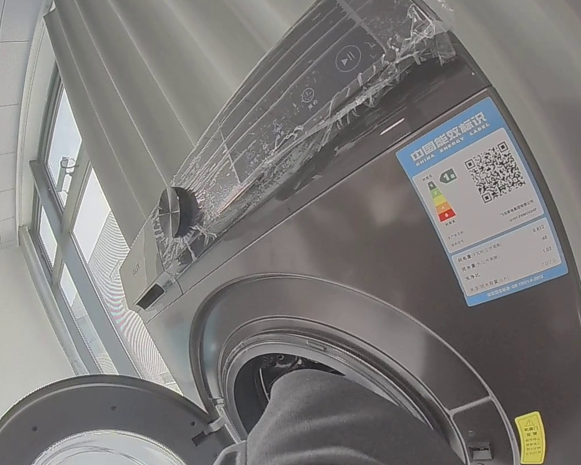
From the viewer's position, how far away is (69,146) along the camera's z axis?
6.431ft

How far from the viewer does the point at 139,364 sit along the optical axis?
225.2 cm

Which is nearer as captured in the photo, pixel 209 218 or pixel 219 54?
pixel 209 218

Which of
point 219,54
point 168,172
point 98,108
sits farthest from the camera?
point 98,108

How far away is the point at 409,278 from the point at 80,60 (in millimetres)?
1654

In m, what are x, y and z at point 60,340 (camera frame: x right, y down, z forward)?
(-2.746, 1.184, 2.696)

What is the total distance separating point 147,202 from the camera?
41.33 inches

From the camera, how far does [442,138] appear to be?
167 mm

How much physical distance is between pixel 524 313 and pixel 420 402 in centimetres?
11.8

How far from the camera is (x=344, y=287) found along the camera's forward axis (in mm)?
230

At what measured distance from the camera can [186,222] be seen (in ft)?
1.003

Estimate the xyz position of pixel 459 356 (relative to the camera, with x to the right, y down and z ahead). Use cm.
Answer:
(12.3, 8.2, 18.2)

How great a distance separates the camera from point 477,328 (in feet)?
0.566

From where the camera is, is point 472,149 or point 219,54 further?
point 219,54

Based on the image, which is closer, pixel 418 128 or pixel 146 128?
pixel 418 128

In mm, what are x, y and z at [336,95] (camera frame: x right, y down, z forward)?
(30, -89, 188)

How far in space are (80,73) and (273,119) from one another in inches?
58.14

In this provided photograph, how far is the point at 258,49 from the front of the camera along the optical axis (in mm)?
793

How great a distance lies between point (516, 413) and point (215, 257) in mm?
305

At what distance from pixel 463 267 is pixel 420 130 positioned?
3.42 inches

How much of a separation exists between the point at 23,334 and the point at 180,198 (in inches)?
151.20

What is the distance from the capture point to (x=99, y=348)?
270.5cm

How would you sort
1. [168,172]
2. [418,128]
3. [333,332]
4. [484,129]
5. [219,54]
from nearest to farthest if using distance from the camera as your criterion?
[484,129]
[418,128]
[333,332]
[219,54]
[168,172]
